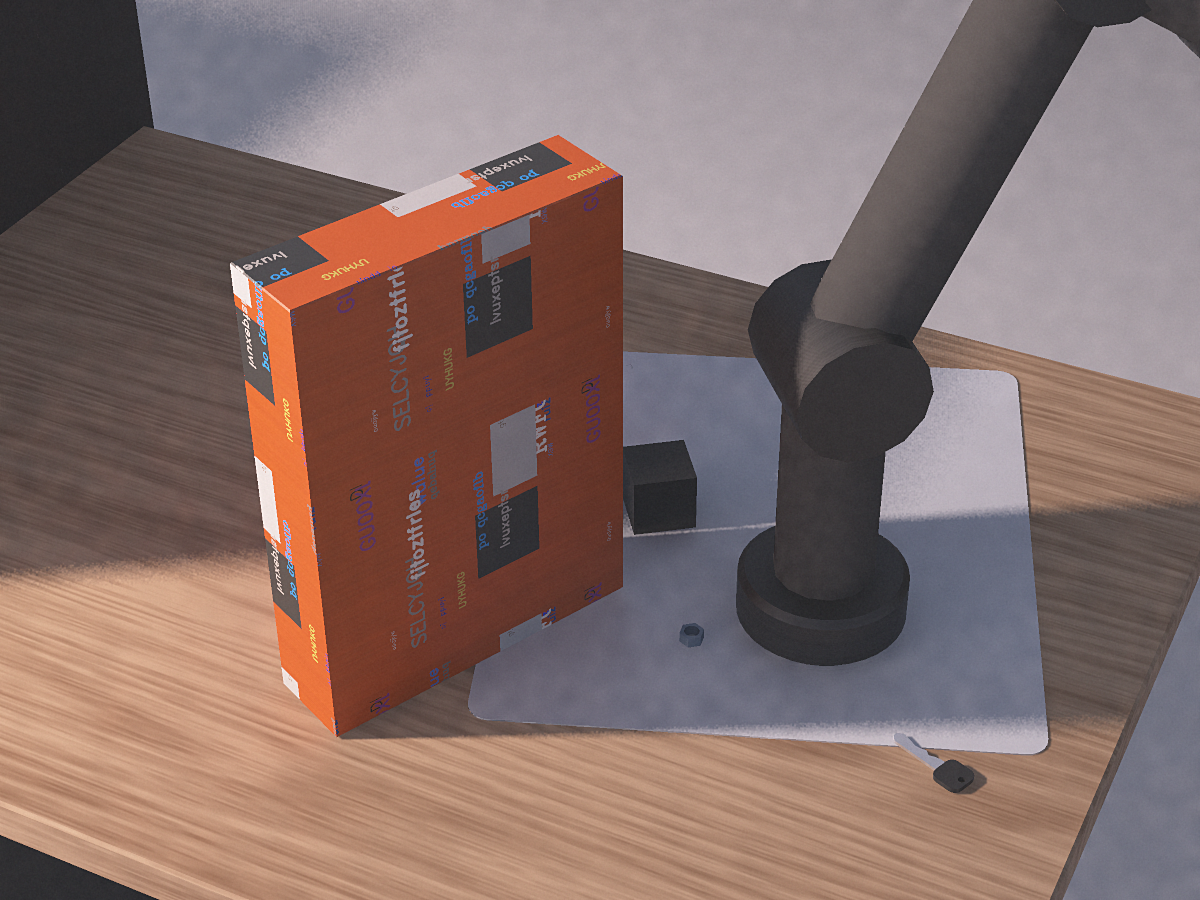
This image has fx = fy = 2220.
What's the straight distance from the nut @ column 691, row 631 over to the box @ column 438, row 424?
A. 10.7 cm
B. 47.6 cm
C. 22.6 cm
C. 22.6 cm
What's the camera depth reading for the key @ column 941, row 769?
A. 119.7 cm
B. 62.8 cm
A. 119.7 cm
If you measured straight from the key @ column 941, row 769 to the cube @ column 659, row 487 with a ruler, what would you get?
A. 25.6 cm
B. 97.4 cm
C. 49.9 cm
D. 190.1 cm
A. 25.6 cm
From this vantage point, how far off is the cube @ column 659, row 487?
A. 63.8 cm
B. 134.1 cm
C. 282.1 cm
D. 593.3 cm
B. 134.1 cm
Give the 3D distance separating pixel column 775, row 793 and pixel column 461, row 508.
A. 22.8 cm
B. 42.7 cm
A. 22.8 cm
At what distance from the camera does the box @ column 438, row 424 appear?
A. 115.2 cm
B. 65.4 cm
A. 115.2 cm
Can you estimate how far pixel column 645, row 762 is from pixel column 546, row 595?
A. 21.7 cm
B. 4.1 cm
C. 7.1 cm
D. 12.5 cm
D. 12.5 cm
